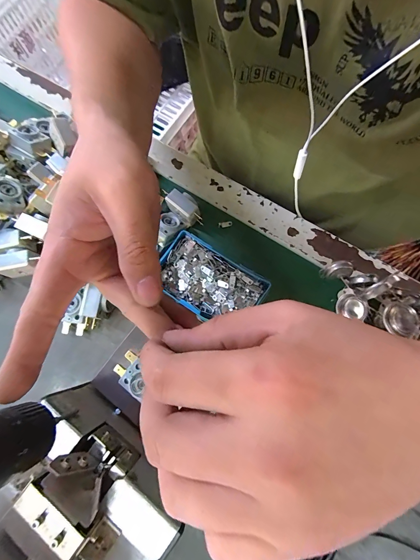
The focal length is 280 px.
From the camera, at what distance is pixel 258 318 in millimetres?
134

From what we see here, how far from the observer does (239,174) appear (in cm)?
36.9

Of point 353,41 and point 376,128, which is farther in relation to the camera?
point 376,128

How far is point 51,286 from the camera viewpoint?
0.135 metres

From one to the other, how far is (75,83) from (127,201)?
0.142 metres

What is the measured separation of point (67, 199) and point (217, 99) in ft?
0.911

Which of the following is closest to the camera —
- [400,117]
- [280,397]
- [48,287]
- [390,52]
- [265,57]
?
[280,397]

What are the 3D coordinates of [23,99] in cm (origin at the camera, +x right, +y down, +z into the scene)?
(-42.1, -40.8, 63.0)

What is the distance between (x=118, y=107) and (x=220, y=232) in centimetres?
17.2

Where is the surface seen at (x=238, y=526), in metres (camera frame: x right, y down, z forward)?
(0.010, 0.085, 0.097)

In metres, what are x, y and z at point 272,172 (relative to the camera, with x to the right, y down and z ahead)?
(0.074, -0.126, 0.329)

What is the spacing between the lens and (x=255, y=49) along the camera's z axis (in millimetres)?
228

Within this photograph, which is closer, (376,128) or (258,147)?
(376,128)

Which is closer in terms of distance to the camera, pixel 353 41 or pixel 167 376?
pixel 167 376

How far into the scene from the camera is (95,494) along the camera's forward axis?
0.174 m

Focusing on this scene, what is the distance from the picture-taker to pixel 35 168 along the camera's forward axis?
0.992 ft

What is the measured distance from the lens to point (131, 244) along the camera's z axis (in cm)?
14.1

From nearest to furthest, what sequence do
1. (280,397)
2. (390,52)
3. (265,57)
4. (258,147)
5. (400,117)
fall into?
(280,397), (390,52), (400,117), (265,57), (258,147)

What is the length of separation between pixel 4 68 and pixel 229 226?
1.350 ft

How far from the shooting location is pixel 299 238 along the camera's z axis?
32.0 centimetres

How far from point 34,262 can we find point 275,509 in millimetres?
289

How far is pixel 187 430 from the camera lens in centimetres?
10.2

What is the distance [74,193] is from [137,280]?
5.3 cm
